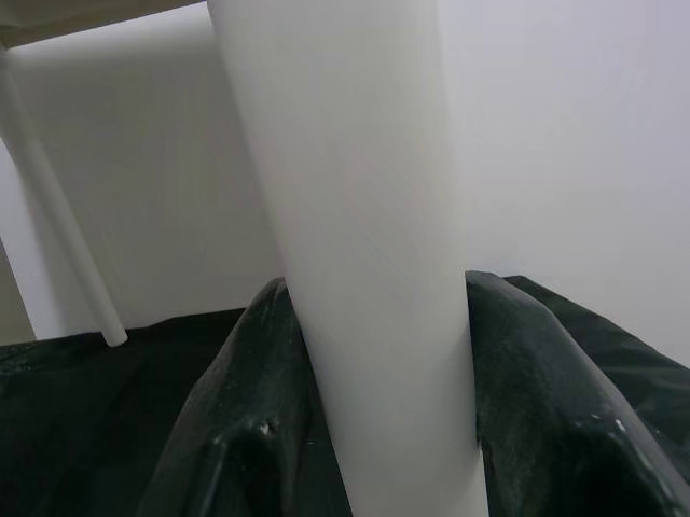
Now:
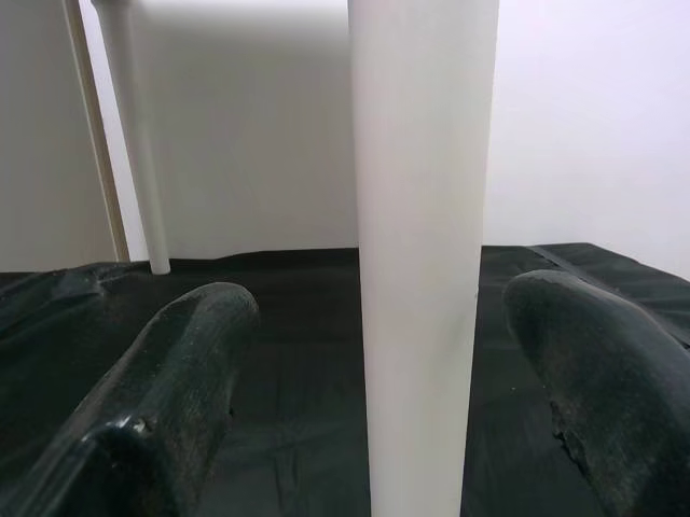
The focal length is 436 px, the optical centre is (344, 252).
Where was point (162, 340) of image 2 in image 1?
on the gripper
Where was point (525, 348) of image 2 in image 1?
on the gripper
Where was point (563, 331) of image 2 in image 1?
on the gripper
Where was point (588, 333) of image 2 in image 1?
on the gripper
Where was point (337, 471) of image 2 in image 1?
out of view
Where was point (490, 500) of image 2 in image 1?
out of view
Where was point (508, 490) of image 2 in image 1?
out of view
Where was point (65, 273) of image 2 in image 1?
out of view
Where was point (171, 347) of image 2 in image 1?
on the gripper
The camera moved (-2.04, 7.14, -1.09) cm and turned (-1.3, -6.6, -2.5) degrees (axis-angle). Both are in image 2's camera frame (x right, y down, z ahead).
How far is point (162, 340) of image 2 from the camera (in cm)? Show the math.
Match in image 1: it moves with the camera, so can't triangulate
Depth by eye ≈ 6.8 cm
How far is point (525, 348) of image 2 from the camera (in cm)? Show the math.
Match in image 1: it moves with the camera, so can't triangulate
Depth by eye ≈ 9.2 cm
